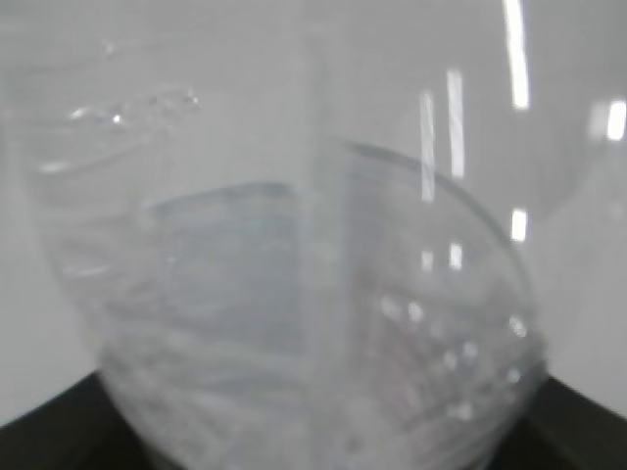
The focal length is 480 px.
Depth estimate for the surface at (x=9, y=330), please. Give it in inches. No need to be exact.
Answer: About 16 in from the camera.
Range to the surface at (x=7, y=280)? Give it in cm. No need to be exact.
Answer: 41 cm from the camera.
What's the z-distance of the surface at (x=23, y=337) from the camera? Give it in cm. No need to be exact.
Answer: 40 cm or so.
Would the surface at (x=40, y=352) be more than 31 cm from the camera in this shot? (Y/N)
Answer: Y
